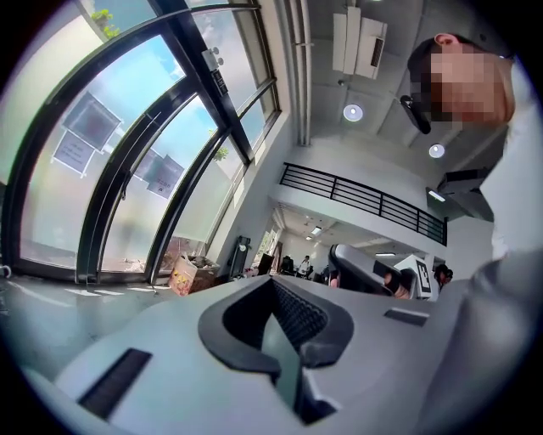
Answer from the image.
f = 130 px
Query: Depth to the surface at column 378, row 289, please. Measure in cm. A rough figure will do. Number only.
Result: 13
Query: Depth to the surface at column 383, row 273, please. Measure in cm. A rough figure will do. Number only.
Result: 14
Query: Guess how far the surface at column 379, row 185 is from the lens. Measure in cm. A rough figure will do. Number only.
Result: 154
